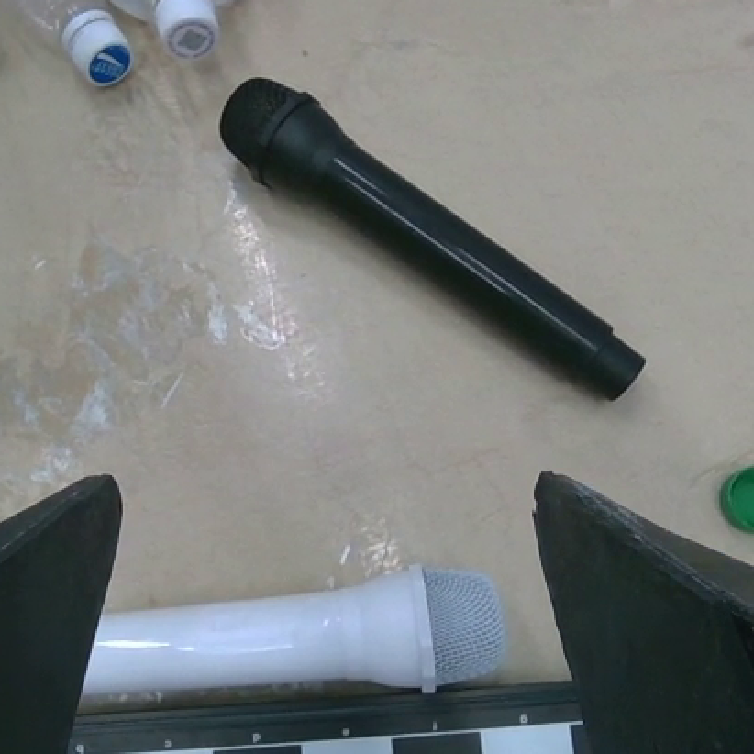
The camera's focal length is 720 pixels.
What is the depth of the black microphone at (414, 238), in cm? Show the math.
Real span ≈ 23.1 cm
Endpoints: (231, 98), (619, 395)
Apparent span = sqrt((619 - 231)^2 + (395 - 98)^2) = 489 px
Depth = focal length * real span / apparent span = 720 * 23.1 / 489 = 34.0 cm
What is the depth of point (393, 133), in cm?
38.9
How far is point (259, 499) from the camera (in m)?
0.334
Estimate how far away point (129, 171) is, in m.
0.385
